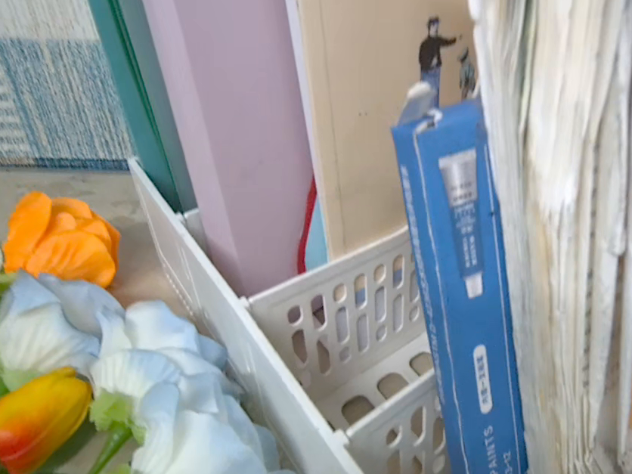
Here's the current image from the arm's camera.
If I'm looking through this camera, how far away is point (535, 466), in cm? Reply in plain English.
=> The estimated depth of point (535, 466) from the camera is 18.2 cm.
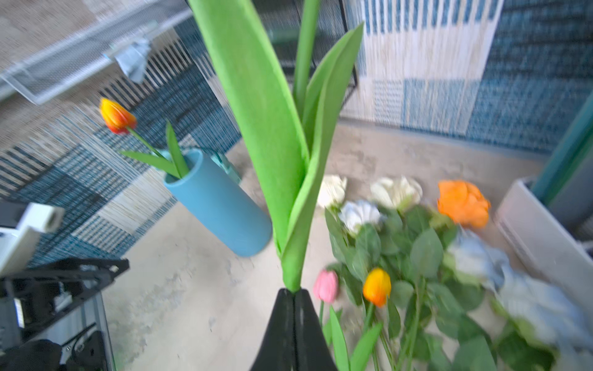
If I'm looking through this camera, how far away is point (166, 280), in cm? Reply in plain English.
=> The estimated depth of point (166, 280) from the camera is 48.1 cm.
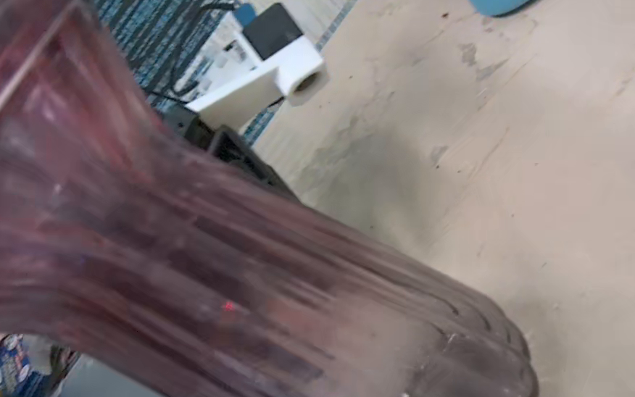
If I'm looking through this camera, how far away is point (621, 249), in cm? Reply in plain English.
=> The estimated depth of point (621, 249) from the camera is 20.5 cm.
